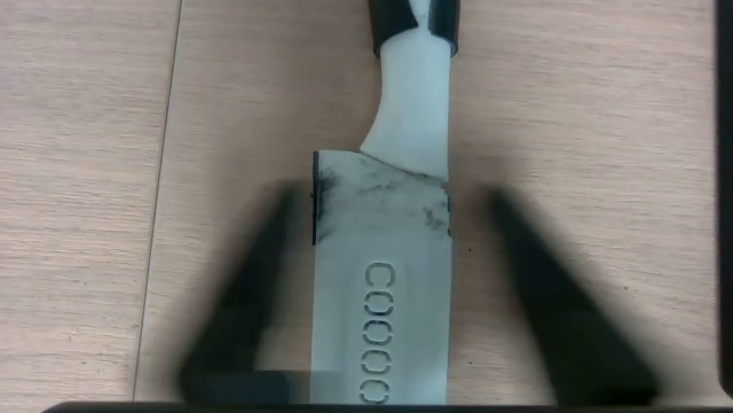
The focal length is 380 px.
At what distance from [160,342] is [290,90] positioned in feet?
0.347

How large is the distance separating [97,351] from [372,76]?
144 millimetres

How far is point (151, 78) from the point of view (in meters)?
0.146

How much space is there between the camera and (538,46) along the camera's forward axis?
0.150 meters

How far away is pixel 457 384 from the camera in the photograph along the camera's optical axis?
134 millimetres

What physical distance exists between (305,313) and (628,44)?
167 mm

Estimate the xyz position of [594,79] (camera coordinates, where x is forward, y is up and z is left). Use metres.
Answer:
(0.150, 0.050, -0.093)

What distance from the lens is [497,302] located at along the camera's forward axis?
138mm

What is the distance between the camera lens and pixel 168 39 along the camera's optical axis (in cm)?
14.8

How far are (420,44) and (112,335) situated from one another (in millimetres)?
147

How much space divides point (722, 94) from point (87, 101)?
0.251 m

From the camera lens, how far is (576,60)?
0.150 metres

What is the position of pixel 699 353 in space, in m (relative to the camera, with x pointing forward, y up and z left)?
(0.140, -0.057, -0.127)

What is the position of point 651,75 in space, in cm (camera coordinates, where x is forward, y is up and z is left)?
(15.1, 5.2, -11.7)

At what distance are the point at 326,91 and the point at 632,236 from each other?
0.132 m

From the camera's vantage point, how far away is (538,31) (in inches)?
5.93

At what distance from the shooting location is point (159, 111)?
0.144 metres

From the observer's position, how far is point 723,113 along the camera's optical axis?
0.484 feet
